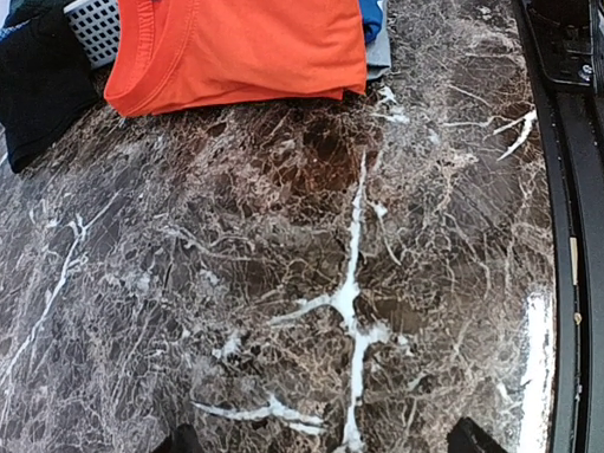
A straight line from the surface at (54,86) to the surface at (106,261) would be 27.0cm long.
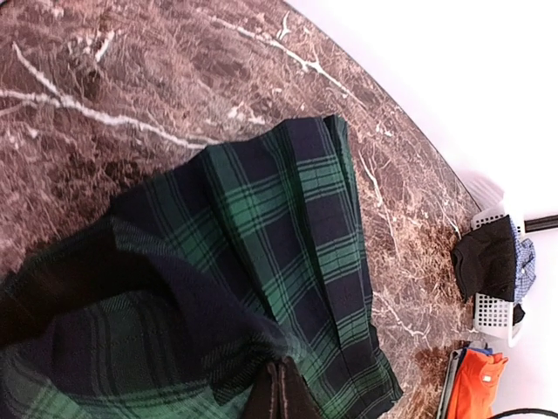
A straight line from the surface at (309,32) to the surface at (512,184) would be 62.6cm long.
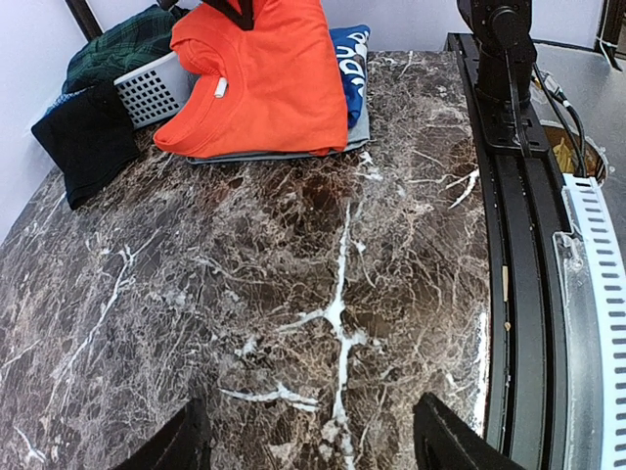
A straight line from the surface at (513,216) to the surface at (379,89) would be 23.6cm long.
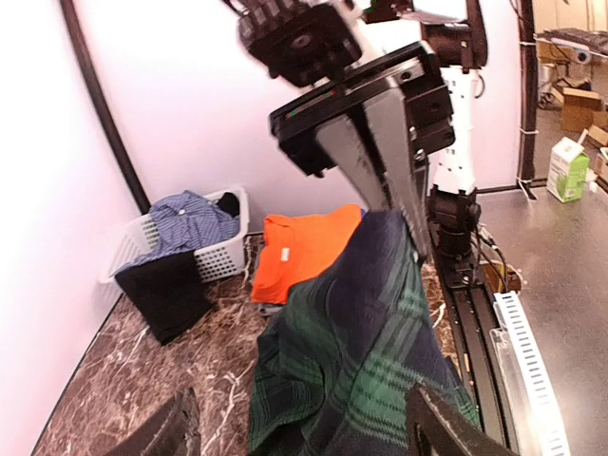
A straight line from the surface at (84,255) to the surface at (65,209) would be 11.6cm long.
